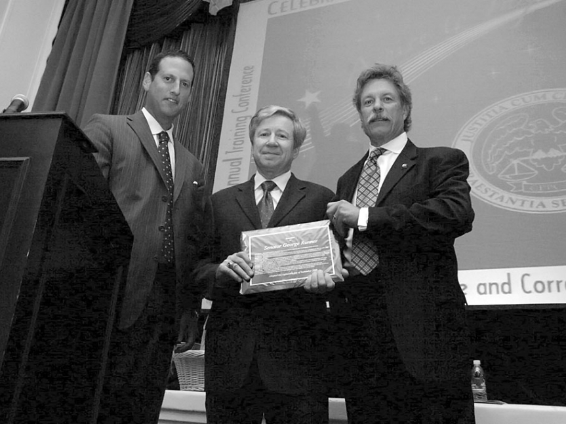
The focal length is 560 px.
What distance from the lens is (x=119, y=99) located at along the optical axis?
3.95 meters

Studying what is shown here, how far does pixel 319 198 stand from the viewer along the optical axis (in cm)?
163

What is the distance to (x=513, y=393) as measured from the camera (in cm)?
239

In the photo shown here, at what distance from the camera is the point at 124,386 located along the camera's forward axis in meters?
1.41

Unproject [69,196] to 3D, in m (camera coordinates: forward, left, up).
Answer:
(1.02, 0.39, 0.03)

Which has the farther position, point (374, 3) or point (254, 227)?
point (374, 3)

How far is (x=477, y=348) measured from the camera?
8.21ft

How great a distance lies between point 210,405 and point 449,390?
58 centimetres

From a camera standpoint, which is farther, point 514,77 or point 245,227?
point 514,77

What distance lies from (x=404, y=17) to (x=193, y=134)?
1432mm

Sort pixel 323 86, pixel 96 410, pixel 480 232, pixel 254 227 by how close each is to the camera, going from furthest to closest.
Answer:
pixel 323 86 → pixel 480 232 → pixel 254 227 → pixel 96 410

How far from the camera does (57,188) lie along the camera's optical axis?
38.1 inches

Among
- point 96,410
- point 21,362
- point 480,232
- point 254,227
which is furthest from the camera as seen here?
point 480,232

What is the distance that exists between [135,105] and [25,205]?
3.10 meters

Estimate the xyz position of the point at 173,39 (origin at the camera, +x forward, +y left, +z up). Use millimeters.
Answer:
(4020, 785, 1236)

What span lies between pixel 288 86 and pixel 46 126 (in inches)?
92.7

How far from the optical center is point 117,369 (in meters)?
1.39

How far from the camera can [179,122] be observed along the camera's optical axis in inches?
141

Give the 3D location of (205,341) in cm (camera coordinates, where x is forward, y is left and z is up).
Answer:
(148, 20, -34)

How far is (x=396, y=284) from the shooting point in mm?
1360

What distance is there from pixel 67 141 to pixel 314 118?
218cm

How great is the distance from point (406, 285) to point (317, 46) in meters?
2.20

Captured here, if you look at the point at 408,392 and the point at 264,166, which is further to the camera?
the point at 264,166
